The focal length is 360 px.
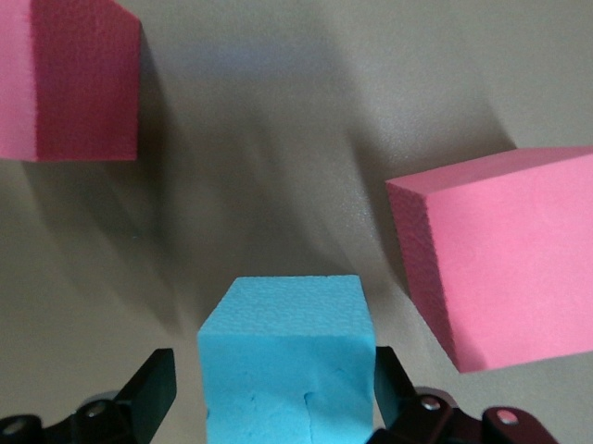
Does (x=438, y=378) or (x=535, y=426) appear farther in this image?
(x=438, y=378)

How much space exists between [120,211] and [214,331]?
0.283ft

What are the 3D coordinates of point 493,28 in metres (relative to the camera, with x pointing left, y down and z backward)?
(-0.078, -0.079, -0.143)

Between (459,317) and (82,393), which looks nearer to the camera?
(459,317)

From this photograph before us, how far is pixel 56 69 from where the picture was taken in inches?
4.37

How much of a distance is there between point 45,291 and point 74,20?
0.129 metres

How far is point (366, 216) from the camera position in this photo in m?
0.161

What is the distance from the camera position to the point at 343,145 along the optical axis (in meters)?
0.155

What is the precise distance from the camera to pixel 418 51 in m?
0.146

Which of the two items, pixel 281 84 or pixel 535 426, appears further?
pixel 281 84

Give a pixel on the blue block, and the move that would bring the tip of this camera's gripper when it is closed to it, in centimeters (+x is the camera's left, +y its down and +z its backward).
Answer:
(286, 357), offset (-0.7, -1.7, 5.1)

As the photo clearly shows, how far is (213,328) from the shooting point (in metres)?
0.118

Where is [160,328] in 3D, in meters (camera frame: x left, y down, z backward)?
(0.068, 0.052, -0.177)

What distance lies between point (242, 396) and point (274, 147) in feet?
0.325

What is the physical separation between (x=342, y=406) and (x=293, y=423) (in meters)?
0.017

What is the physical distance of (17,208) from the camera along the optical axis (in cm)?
16.9

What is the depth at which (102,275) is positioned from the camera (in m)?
0.173

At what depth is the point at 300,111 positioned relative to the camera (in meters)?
0.154
